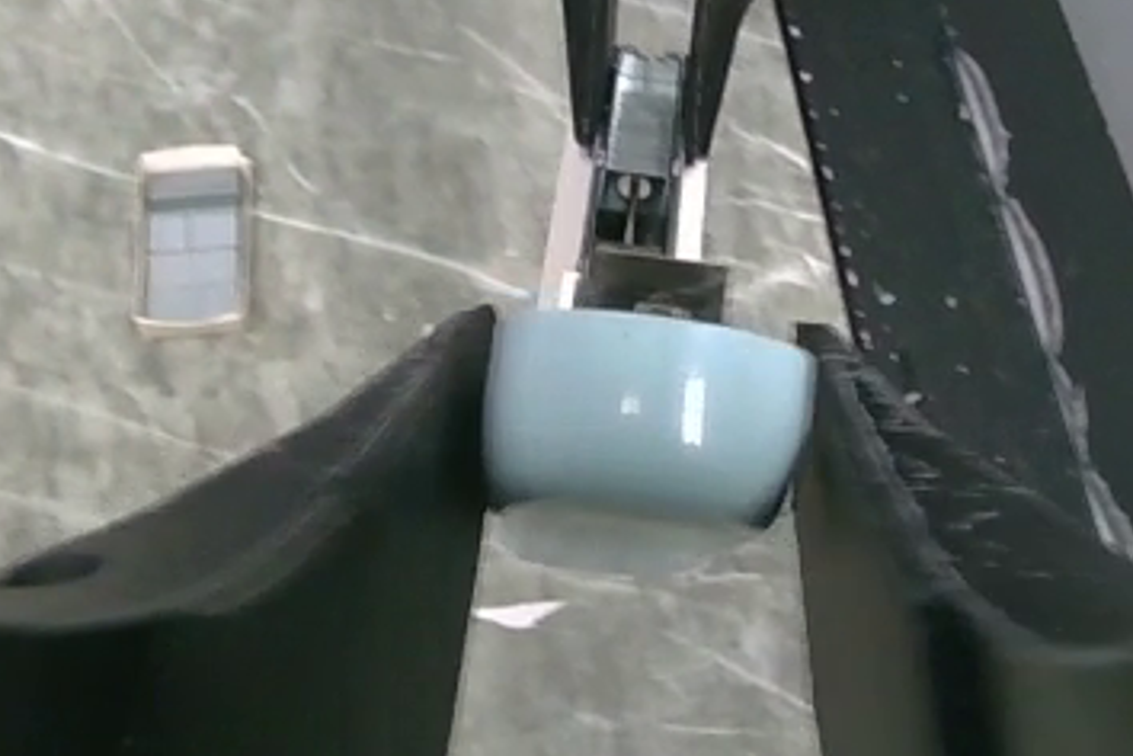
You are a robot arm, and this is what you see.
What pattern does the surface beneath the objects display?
Marble-like with white veins
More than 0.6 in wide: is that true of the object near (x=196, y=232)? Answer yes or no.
yes
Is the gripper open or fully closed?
The gripper is partly open, with its fingers on either side of a light-blue object.
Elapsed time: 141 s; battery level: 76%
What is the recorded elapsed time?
The recorded elapsed time is 141 s.
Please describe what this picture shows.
Two dark gripper fingers are positioned on either side of a glossy light-blue object above a grey-green veined surface, with a small pale-framed rectangular item to the left and a black-handled tool with metal parts behind.
